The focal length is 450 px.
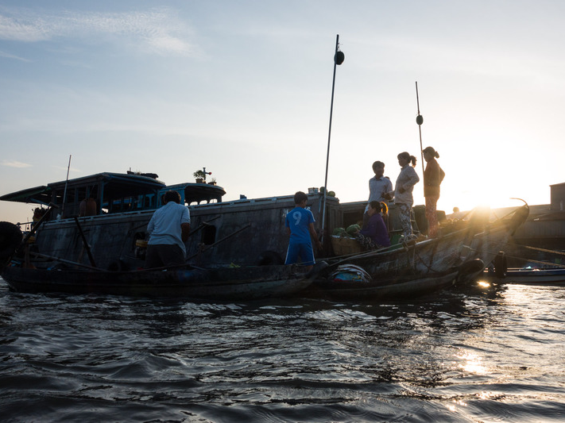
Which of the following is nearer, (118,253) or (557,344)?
(557,344)

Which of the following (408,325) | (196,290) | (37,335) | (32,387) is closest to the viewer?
(32,387)

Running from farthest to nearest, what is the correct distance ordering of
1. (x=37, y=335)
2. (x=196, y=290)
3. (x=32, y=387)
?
(x=196, y=290) → (x=37, y=335) → (x=32, y=387)

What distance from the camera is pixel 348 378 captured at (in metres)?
2.95

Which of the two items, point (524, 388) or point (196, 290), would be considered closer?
point (524, 388)

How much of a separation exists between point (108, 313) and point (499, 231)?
935cm

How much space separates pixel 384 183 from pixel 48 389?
28.5ft

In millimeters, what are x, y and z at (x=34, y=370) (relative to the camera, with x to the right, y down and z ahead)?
(-1701, 1091, 3047)

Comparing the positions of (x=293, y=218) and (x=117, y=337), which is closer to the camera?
(x=117, y=337)

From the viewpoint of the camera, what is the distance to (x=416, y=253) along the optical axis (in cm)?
910

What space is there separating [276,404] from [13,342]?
9.28 feet

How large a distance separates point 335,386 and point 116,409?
1.29 m

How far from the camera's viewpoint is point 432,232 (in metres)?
9.20

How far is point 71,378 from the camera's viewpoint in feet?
9.43

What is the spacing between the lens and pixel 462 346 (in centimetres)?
413

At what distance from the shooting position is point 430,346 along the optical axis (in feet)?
13.4

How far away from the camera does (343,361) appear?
3.43 m

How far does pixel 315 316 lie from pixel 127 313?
260cm

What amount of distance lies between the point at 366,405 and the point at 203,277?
5.79 m

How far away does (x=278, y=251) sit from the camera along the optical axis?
1232 cm

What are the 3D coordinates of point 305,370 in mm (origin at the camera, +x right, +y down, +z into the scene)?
(162, 1123, 3171)

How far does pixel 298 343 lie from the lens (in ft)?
13.5

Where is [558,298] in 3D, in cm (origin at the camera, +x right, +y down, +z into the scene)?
(623, 196, 1026)
